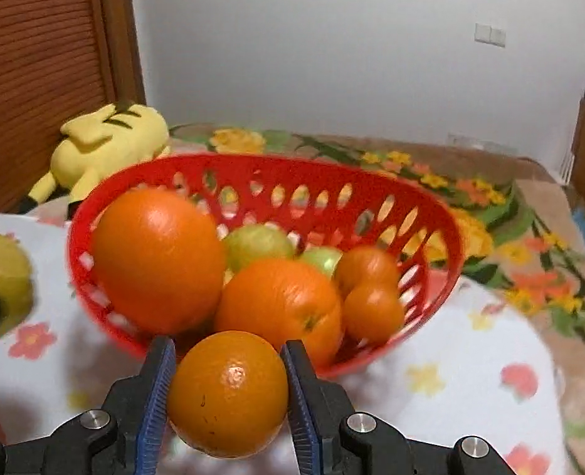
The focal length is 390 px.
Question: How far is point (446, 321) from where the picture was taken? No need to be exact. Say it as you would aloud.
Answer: three hundred millimetres

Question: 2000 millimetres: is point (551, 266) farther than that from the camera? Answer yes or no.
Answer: no

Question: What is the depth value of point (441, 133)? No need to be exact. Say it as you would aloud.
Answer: one thousand nine hundred seventy-one millimetres

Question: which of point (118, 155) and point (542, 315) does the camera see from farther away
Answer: point (118, 155)

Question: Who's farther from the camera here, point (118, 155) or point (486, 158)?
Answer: point (486, 158)

